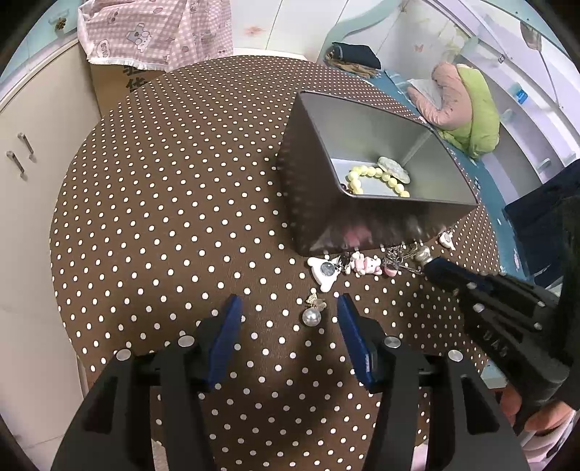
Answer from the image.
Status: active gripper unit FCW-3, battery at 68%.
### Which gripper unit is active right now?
The active gripper unit is FCW-3.

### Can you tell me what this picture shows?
A black gripper is held over a brown polka-dot surface with an open box and some small trinkets on it.

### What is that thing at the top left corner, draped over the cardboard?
It's a pink patterned cloth.

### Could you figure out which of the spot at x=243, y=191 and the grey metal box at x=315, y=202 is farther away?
The spot at x=243, y=191 is the more distant one.

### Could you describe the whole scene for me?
A rounded table covered in brown fabric with white dots holds an open dark box and a scatter of small jewellery-like pieces. Black gripper fingers reach in from the bottom and right edges. Behind the table are pale cabinets, a pink patterned cloth and some pink and green soft items.

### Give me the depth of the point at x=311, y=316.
I'd estimate 137 millimetres.

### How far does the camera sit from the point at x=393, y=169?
Approximately 203 millimetres.

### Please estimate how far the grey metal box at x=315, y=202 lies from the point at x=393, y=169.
About 135 millimetres.

